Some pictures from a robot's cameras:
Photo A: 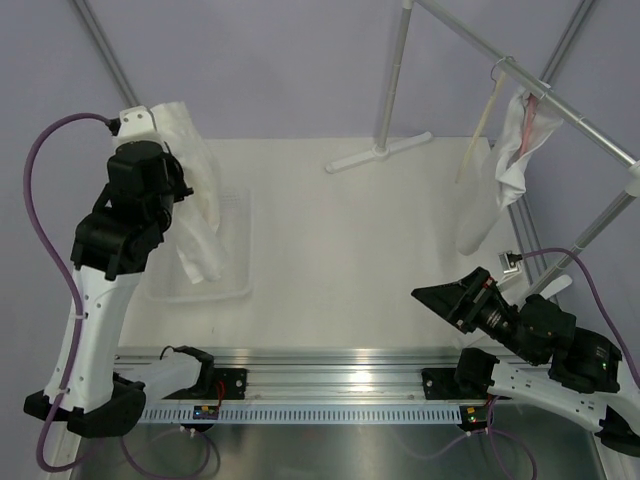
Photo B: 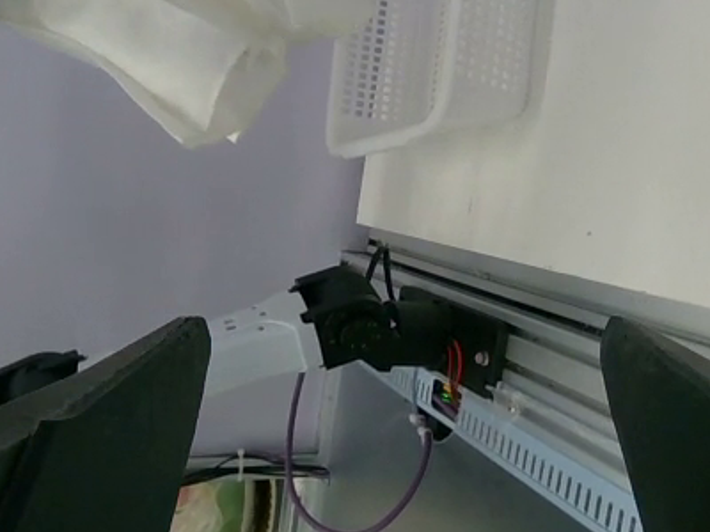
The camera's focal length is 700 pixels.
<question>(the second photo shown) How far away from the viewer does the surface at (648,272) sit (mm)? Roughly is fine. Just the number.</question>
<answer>451</answer>
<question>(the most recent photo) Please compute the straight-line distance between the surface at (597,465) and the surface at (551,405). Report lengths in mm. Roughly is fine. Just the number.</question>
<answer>63</answer>
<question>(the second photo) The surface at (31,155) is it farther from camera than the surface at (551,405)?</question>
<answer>yep</answer>
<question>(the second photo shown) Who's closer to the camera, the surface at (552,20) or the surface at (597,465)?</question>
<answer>surface at (597,465)</answer>
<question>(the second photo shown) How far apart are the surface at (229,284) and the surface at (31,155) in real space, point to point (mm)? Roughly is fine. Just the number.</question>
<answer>274</answer>
